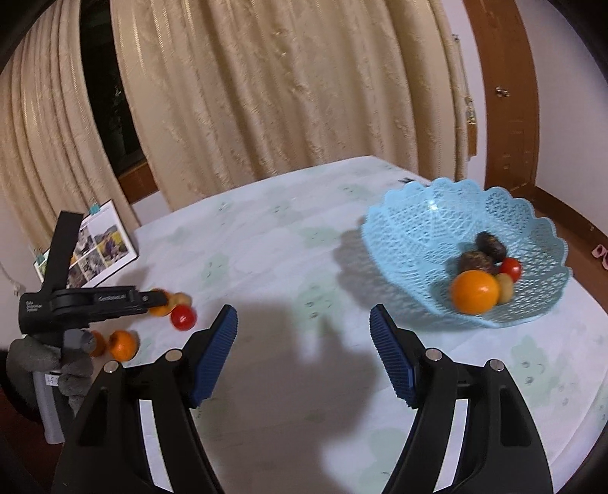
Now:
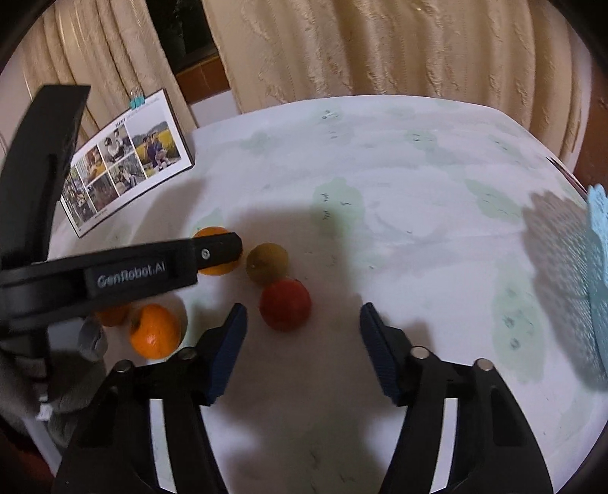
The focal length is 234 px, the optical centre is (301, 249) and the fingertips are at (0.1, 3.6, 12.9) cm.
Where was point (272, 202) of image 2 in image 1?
[183, 273]
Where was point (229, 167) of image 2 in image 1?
[160, 256]
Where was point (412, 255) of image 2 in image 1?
[248, 284]
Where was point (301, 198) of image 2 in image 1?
[197, 267]
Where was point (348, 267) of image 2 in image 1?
[215, 298]
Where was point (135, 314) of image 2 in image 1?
[113, 336]
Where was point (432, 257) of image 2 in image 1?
[260, 282]
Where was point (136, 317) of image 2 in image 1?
[113, 336]
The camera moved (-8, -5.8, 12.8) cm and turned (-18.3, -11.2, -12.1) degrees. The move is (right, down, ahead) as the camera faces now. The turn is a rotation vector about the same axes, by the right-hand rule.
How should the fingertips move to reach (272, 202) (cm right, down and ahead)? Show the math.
In image 1: (183, 273)
Lens distortion: too large to triangulate
Depth ≈ 21.1 cm
Right of the camera = (x - centre x) × depth / focal length = (272 - 301) × 21.1 / 234 = -2.6 cm
Down from the camera = (y - centre y) × depth / focal length = (202 - 249) × 21.1 / 234 = -4.2 cm
From the fingertips = (right, down, depth) - fingertips = (-2.6, -4.2, 21.1) - (0.1, 3.6, 12.9) = (-2.7, -7.8, 8.2) cm
Would the fingertips close on that exact spot? no
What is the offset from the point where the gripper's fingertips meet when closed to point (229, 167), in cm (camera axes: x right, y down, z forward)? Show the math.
In image 1: (160, 256)
Lens distortion: too large to triangulate
Depth ≈ 28.1 cm
Right of the camera ≈ -9.3 cm
Down from the camera ≈ -10.5 cm
From the fingertips = (right, down, depth) - fingertips = (-9.3, -10.5, 28.1) - (0.1, 3.6, 12.9) = (-9.4, -14.1, 15.2) cm
Would the fingertips close on that exact spot? no
